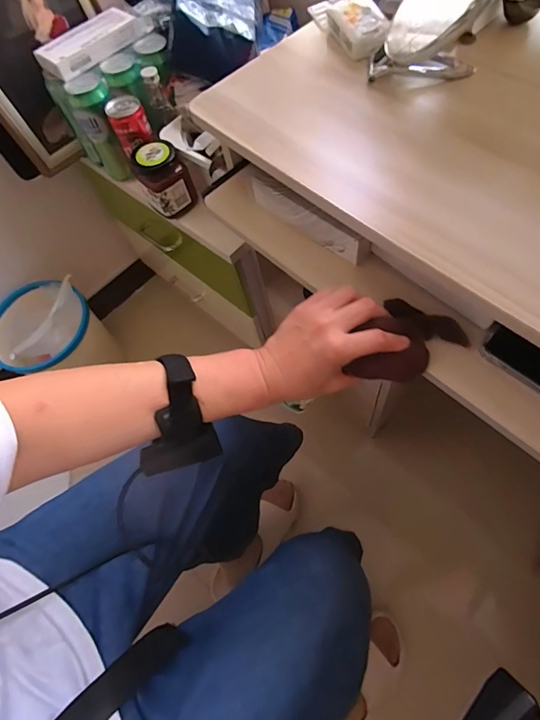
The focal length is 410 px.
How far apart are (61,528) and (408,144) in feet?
1.821

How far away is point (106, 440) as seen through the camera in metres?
0.328

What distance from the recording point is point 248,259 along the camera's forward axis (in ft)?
2.324

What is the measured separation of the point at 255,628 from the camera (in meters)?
0.445

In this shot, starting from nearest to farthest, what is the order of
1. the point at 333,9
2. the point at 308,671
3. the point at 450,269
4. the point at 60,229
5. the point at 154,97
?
the point at 450,269 → the point at 308,671 → the point at 333,9 → the point at 154,97 → the point at 60,229

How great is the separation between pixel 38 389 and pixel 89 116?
557mm

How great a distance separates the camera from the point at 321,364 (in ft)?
1.156

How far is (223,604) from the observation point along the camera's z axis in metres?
0.490

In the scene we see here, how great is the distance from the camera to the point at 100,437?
0.324 meters

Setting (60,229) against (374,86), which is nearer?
(374,86)

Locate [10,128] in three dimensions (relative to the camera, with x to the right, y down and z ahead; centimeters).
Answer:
(-46.6, -42.1, 76.0)

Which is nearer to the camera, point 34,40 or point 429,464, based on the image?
point 34,40

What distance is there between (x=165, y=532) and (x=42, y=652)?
0.465ft

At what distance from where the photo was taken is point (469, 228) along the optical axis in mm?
354

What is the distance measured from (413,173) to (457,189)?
4.7cm

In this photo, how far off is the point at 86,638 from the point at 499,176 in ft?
1.930

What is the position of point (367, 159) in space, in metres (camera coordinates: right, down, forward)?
(0.103, -0.209, 0.414)

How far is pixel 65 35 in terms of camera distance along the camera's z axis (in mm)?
675

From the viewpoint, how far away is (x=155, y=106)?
689 mm

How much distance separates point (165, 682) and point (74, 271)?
921mm

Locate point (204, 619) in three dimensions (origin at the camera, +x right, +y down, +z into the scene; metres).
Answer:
(-0.071, 0.291, 0.491)

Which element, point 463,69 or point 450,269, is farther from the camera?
point 463,69

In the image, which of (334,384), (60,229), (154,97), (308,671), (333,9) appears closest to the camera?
(334,384)
